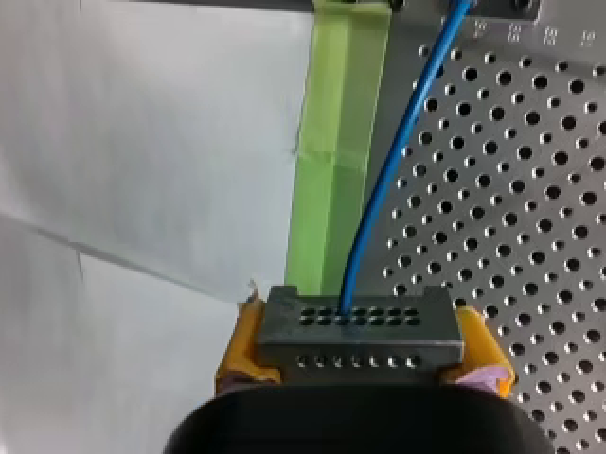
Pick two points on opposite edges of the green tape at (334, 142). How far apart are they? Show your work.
Actual span ≈ 5.0 cm
Edges: (296, 142), (367, 151)
Span in pixels = sqrt((367 - 296)^2 + (151 - 142)^2) = 72 px
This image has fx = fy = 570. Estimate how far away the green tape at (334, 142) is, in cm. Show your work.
Depth = focal length * actual span / span in pixels = 570 * 5.0 / 72 = 39.6 cm
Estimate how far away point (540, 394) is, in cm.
36.3
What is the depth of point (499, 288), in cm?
35.9
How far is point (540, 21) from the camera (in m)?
0.324
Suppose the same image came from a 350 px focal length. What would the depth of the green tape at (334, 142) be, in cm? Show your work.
Depth = focal length * actual span / span in pixels = 350 * 5.0 / 72 = 24.3 cm
